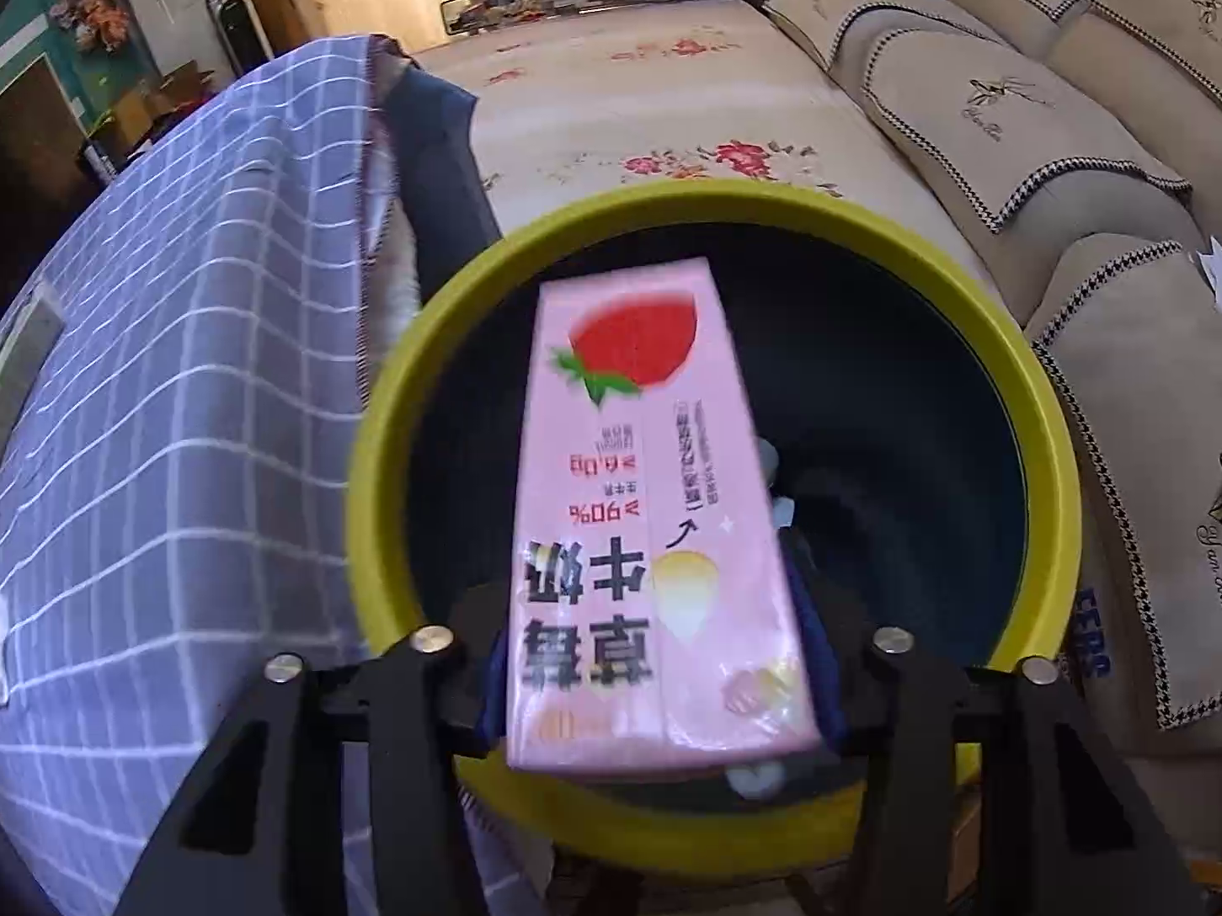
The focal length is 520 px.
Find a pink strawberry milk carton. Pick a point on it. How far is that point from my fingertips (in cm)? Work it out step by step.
Where the fingertips would meet: pixel (665, 556), depth ≈ 12.9 cm
Pink strawberry milk carton: pixel (653, 624), depth ≈ 8.1 cm
Forward = object depth - fingertip depth = 8.1 - 12.9 = -4.8 cm
Right of the fingertips ≈ -0.2 cm
Down from the fingertips ≈ -0.1 cm
Total distance = √(forward² + right² + down²) = √((-4.8)² + (-0.2)² + (-0.1)²) = 4.8 cm
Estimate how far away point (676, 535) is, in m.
0.093
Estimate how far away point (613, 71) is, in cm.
124.4
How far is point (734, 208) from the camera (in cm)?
19.0
